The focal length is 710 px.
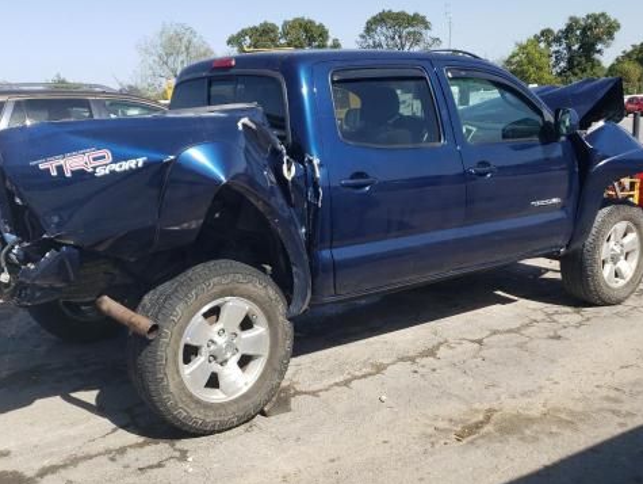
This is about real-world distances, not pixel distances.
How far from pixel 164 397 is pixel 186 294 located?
0.49 meters

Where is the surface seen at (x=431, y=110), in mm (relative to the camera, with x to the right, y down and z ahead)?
(685, -823, 4502)

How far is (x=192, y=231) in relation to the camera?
11.0ft

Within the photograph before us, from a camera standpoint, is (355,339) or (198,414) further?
(355,339)

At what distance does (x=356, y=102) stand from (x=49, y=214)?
6.33ft

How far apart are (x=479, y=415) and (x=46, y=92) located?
5.01 m

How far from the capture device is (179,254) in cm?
379

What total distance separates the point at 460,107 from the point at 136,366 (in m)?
2.69

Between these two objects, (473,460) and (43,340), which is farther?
(43,340)

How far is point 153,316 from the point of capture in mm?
3275

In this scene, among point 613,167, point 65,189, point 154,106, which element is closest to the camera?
point 65,189

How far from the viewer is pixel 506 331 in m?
5.11

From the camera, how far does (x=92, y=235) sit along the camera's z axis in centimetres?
307

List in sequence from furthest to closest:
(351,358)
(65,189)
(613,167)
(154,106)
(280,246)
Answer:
(154,106) > (613,167) > (351,358) > (280,246) > (65,189)

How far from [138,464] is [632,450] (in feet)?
7.62

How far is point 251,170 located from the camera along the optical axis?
3.46 meters

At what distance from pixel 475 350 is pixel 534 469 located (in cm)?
155

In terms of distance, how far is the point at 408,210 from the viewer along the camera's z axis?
4.27m

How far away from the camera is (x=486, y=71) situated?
4.91 meters

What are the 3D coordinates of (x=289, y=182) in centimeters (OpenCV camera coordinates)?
(-17, -31, 372)

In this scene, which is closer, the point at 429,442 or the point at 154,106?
the point at 429,442

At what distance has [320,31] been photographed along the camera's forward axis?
4201 centimetres

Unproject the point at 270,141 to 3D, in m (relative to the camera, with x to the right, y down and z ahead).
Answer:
(-0.26, -0.51, 3.60)
